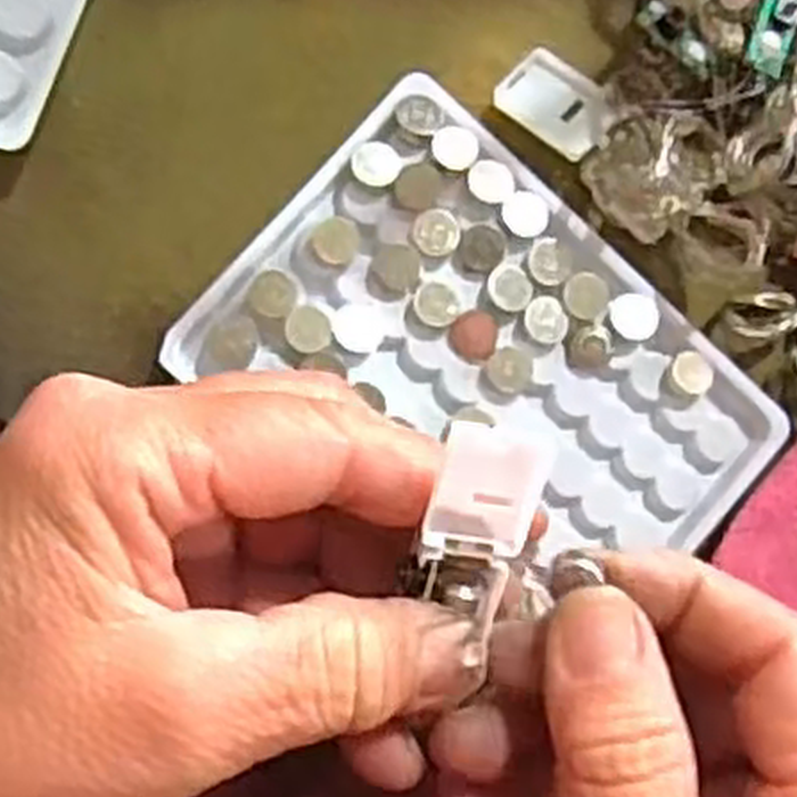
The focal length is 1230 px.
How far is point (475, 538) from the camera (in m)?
0.221
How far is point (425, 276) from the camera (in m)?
0.295
